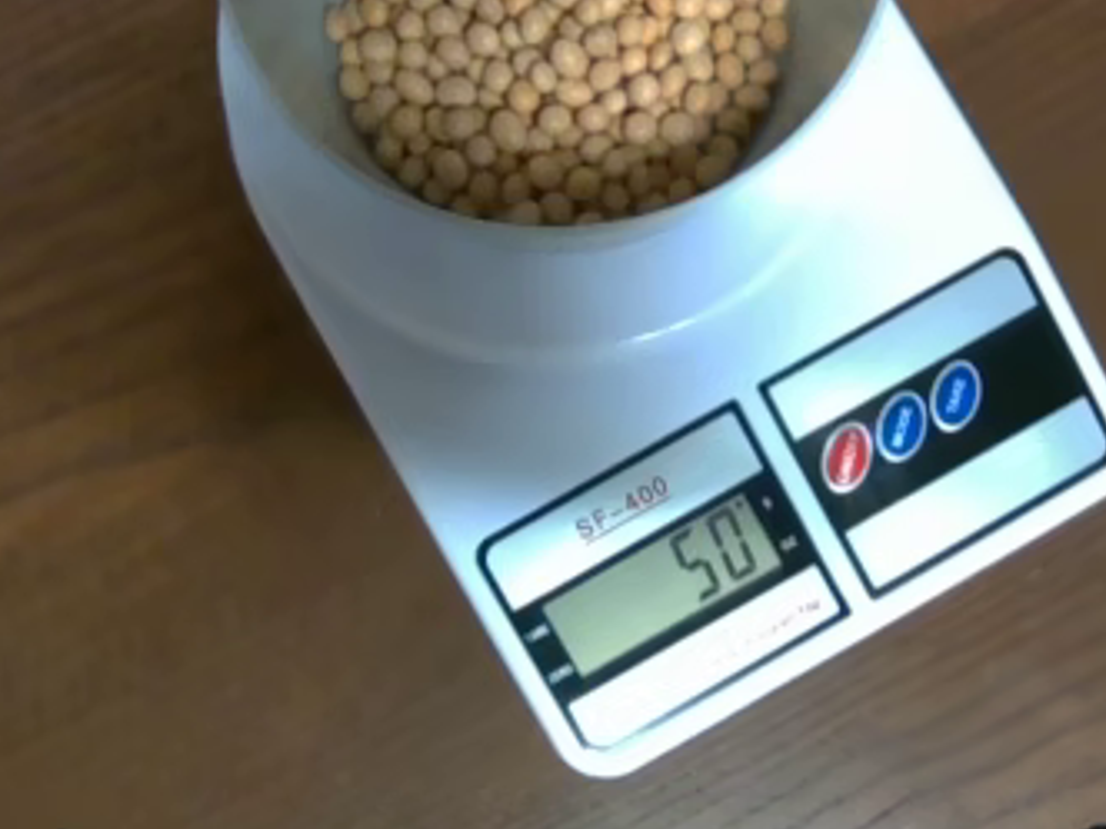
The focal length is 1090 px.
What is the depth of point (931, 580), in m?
0.247
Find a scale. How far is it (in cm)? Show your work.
Pixel: (741, 407)
Opposite edges: (359, 394), (941, 84)
Size in pixels = sqrt((941 - 359)^2 + (394 - 84)^2) = 659 px
Actual size: about 15.0 cm
Depth = focal length * actual size / size in pixels = 1090 * 15.0 / 659 = 24.8 cm
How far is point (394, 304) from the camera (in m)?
0.224
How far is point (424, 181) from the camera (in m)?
0.219
